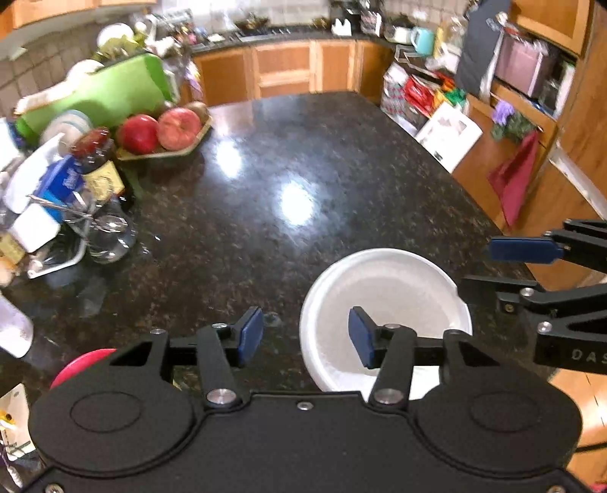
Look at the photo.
[request] Estimate the distance from the camera to point 404,88.
[1] 323.5 centimeters [2] 109.4 centimeters [3] 63.7 centimeters [4] 188.2 centimeters
[reply] 4
[request] Measure the straight-line distance from point 147,286 to point 149,284.
[reply] 0.3 centimeters
[request] If I drew a straight line from point 468,141 to point 164,339, how long would it be?
[1] 108.1 centimeters [2] 160.1 centimeters [3] 49.2 centimeters [4] 73.0 centimeters
[reply] 2
[request] Estimate depth: point 147,286.
[1] 24.9 centimeters [2] 37.0 centimeters
[reply] 1
[request] What is the distance between the camera and point 164,339?
[1] 5.1 centimeters [2] 8.3 centimeters [3] 22.0 centimeters [4] 13.5 centimeters
[reply] 2
[request] quick q: point 433,312 under 30 centimeters from the cam?
[1] Yes [2] No
[reply] 1
